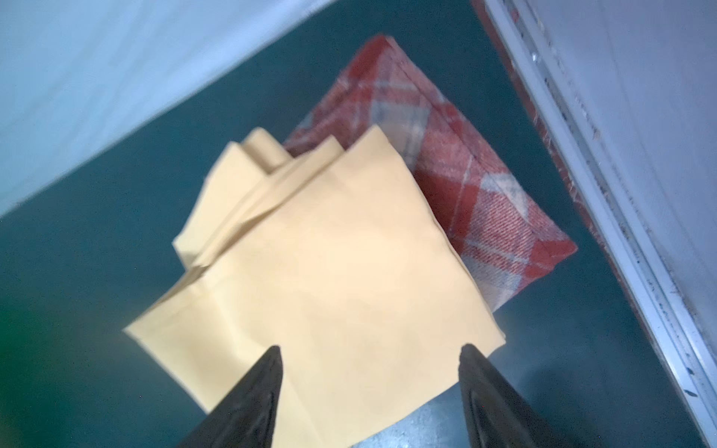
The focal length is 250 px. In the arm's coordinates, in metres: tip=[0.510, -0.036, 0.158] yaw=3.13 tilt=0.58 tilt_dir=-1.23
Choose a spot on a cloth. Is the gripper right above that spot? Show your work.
Cloth: pixel (344, 282)
Spot straight below the gripper: (390, 304)
Error right in the picture ≈ -0.031 m
Error up in the picture ≈ 0.014 m
Picture right, in the arm's axes = (cos(yaw), sin(yaw)) = (cos(3.13), sin(3.13)) = (-1.000, 0.012)
Picture up, in the arm's axes = (-sin(yaw), cos(yaw)) = (-0.012, -1.000)
Move = error right × picture right + error up × picture up = -0.031 × (-1.000, 0.012) + 0.014 × (-0.012, -1.000) = (0.031, -0.014) m
Goal = tip + move = (0.510, -0.036) + (0.031, -0.014) = (0.541, -0.050) m
Length of the move = √(0.031² + (-0.014)²) = 0.034 m
Lined up (within 0.02 m)? 0.034 ≥ 0.02, so no
